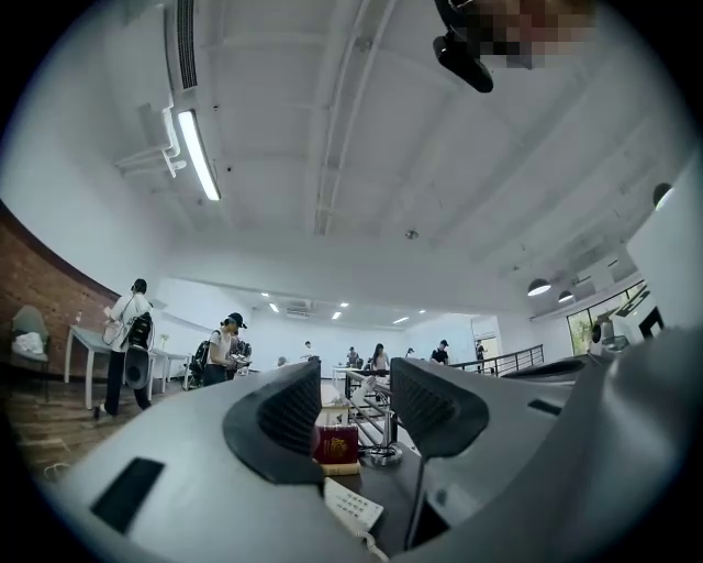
Pick the nearer of the point at (488, 273) and the point at (365, 211). Reply in plain English.
I'd say the point at (365, 211).
Let me know the depth of the point at (305, 324). A rough figure will do. Reply in plain English.
Somewhere near 5.1m.
Check whether the distance from the camera to the point at (307, 129) exceeds 3m.
no
Quick one: depth of the point at (477, 297)? A rough figure will do. Reply in plain English.
The point at (477, 297) sits about 3.6m away.
depth from camera for the point at (226, 177)
A rough figure will do. Reply in plain English.
Maybe 2.0m.
How far do you reckon the point at (477, 297) is from the point at (488, 273)? A rough figure will do. Reply in plain English.
Straight line: 1.1m.
how far away is the point at (397, 214) from the camera in this shot
A rough figure will do. Reply in plain English.
Close to 2.8m.
